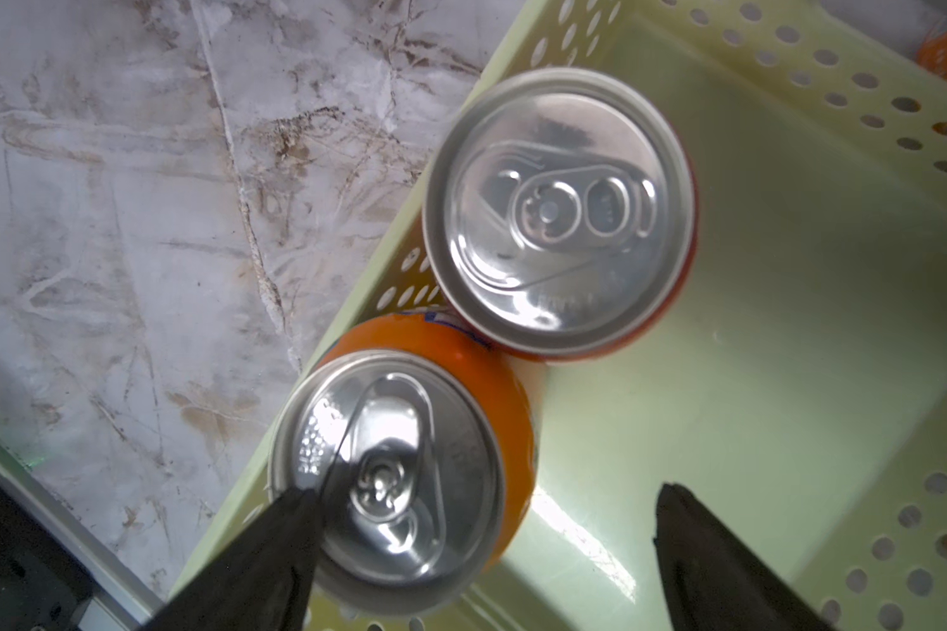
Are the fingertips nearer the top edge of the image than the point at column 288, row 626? yes
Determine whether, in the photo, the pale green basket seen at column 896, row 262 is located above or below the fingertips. above
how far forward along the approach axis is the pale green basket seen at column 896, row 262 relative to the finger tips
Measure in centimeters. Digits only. 9.6
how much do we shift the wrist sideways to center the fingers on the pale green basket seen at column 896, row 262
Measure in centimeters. right by 16.7
